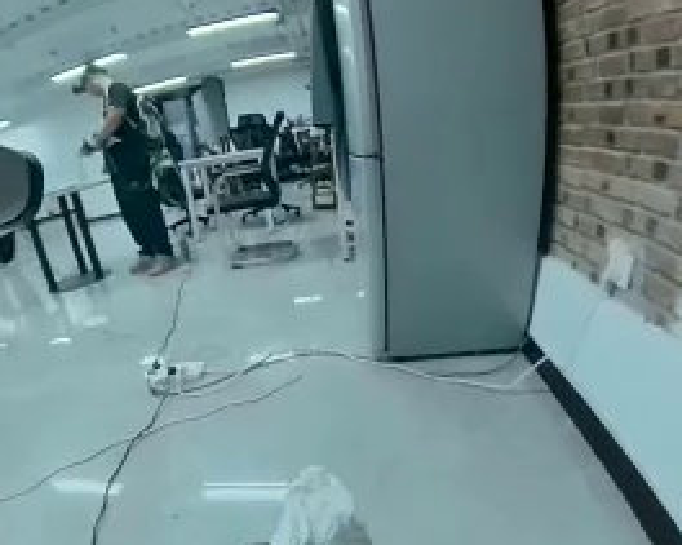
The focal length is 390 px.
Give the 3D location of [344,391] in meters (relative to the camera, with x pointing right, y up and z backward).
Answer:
(0.017, -0.374, -1.195)

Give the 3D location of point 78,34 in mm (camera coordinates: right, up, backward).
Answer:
(-2937, 2977, -3830)

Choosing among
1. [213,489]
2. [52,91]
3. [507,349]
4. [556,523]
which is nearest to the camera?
[556,523]

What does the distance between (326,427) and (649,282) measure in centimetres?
88.7

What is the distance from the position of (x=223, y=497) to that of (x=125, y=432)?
467 millimetres

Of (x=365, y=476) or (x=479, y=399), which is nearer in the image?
(x=365, y=476)

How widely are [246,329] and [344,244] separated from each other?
116.6 cm

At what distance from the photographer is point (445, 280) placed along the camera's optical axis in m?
1.24

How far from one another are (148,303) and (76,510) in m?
1.55

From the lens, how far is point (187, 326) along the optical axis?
1763 mm

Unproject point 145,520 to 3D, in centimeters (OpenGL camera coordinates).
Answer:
(-44.8, -56.4, -71.0)

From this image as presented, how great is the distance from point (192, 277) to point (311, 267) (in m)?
0.82

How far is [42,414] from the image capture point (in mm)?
1120

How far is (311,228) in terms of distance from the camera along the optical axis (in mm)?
3620

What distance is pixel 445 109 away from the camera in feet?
3.55

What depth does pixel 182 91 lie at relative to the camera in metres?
4.41

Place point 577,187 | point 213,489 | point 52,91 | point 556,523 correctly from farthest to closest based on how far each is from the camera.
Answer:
point 52,91
point 577,187
point 213,489
point 556,523

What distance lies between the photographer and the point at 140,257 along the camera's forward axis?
121.79 inches

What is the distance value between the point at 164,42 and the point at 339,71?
3930 mm

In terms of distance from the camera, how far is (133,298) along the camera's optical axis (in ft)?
7.44

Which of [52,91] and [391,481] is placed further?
[52,91]

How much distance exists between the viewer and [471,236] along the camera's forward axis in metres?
1.20

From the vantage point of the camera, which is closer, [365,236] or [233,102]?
[365,236]
